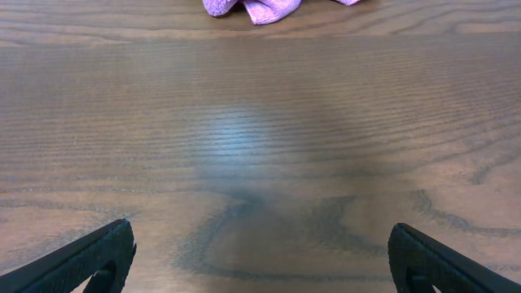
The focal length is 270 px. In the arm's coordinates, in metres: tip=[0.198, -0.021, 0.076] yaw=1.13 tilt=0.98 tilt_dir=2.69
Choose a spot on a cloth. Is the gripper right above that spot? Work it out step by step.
Cloth: pixel (264, 15)
Spot straight below the gripper: (254, 271)
Offset right in the picture ≈ 0.007 m
Offset up in the picture ≈ 0.250 m
Picture right, in the arm's axes = (cos(yaw), sin(yaw)) = (cos(1.13), sin(1.13)) = (0.427, 0.904)
Picture up, in the arm's axes = (-sin(yaw), cos(yaw)) = (-0.904, 0.427)
Move = offset right × picture right + offset up × picture up = 0.007 × (0.427, 0.904) + 0.250 × (-0.904, 0.427) = (-0.223, 0.113) m
New position = tip + move = (0.198, -0.021) + (-0.223, 0.113) = (-0.025, 0.092) m
Distance to move = √((-0.223)² + 0.113²) = 0.250 m
Lined up (within 0.02 m)? 0.250 ≥ 0.02, so no
